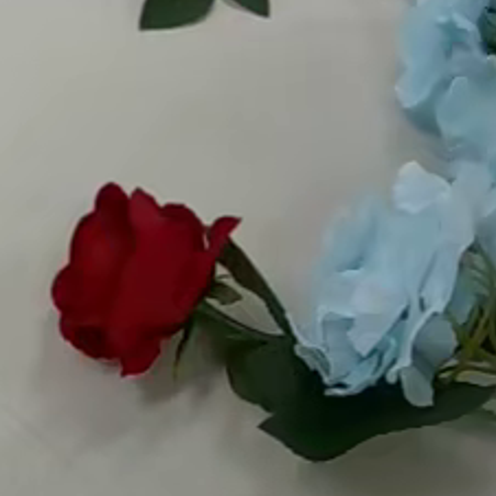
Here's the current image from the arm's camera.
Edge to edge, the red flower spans 0.064 metres.
